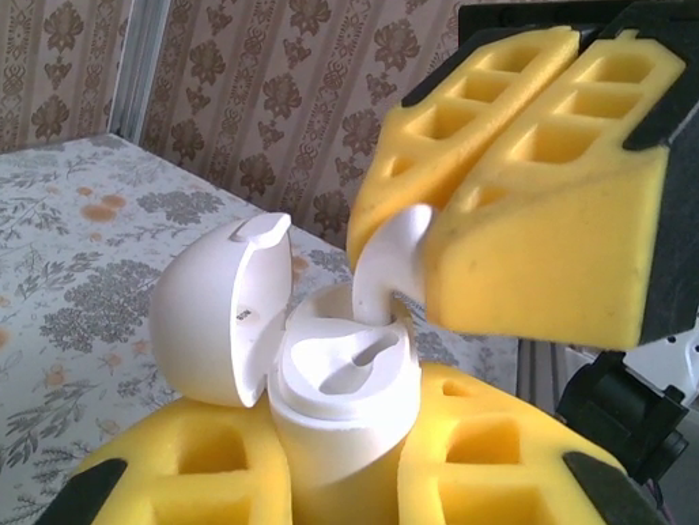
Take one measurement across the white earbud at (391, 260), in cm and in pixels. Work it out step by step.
True size ~ 1.7 cm
Opposite edges: (385, 322), (396, 215)
Size in the image = sqrt((396 - 385)**2 + (322 - 215)**2) = 108 px
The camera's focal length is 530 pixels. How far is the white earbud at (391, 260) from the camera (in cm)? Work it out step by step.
Depth = focal length * true size / size in the image = 530 * 1.7 / 108 = 8.3 cm
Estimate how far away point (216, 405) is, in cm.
7.1
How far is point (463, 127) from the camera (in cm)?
10.0
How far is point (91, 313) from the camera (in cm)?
48.7
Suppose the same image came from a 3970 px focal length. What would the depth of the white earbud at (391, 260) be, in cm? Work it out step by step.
Depth = focal length * true size / size in the image = 3970 * 1.7 / 108 = 62.5 cm
